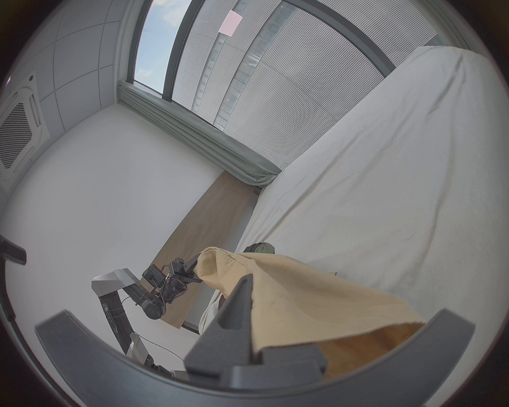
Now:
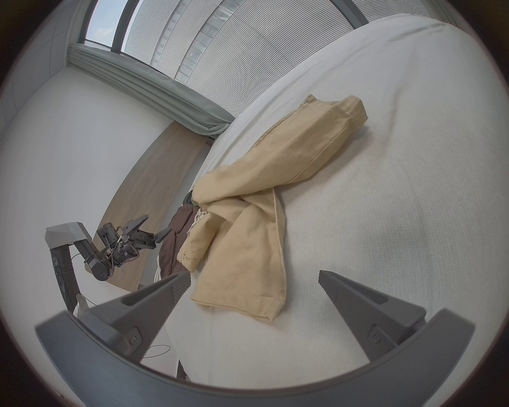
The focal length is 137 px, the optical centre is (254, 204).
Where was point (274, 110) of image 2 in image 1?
[333, 184]
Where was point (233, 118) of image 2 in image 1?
[279, 170]
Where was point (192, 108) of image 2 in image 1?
[242, 161]
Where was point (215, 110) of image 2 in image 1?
[263, 163]
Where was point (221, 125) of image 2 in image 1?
[268, 177]
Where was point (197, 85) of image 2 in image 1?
[245, 139]
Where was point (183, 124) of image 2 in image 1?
[233, 175]
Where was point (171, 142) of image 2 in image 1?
[223, 191]
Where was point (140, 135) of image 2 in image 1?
[194, 182]
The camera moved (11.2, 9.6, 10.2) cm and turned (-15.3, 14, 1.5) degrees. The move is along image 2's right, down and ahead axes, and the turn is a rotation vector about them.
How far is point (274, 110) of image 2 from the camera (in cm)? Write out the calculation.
Same point in image 1: (333, 184)
Lens distortion: too large to triangulate
Estimated depth ~ 40.3 cm
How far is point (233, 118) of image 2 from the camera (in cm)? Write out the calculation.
Same point in image 1: (279, 170)
Lens distortion: too large to triangulate
Estimated depth ~ 115.0 cm
